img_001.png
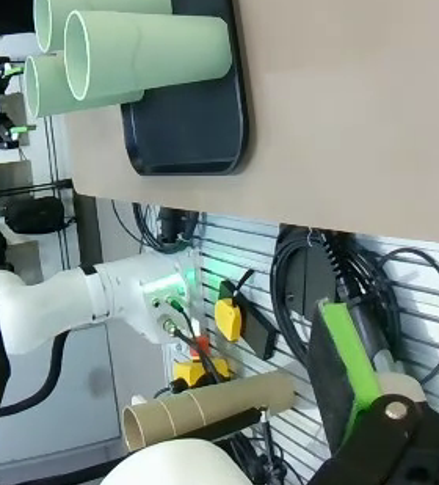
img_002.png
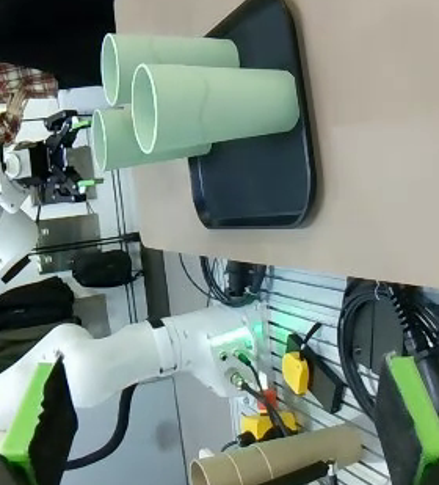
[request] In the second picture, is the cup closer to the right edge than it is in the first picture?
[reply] Yes.
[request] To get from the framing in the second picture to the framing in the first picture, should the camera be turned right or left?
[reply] Right.
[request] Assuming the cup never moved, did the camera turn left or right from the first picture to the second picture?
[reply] Left.
